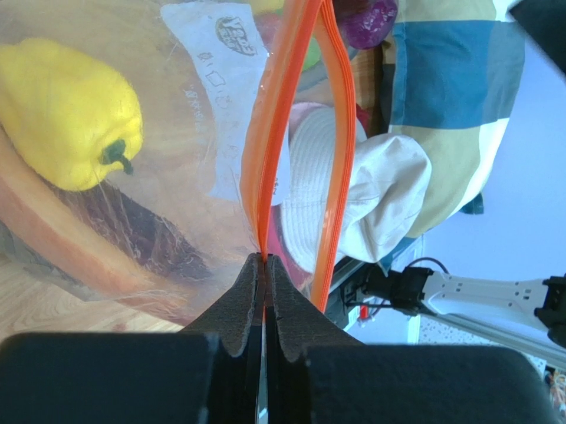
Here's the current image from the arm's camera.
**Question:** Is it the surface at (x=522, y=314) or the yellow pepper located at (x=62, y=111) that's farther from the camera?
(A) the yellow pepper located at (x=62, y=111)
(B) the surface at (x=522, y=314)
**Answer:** (B)

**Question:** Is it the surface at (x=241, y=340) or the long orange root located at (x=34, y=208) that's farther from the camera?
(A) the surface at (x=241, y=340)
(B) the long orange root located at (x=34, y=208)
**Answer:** (B)

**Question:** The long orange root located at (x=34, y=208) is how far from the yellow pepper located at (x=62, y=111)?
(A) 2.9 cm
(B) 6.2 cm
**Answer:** (B)

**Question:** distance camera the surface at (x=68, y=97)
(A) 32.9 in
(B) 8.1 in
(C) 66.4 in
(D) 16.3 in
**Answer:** (B)

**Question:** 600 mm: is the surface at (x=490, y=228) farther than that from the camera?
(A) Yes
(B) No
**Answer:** (A)

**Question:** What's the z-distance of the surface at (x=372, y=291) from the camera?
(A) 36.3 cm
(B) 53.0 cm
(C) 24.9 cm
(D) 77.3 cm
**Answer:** (D)

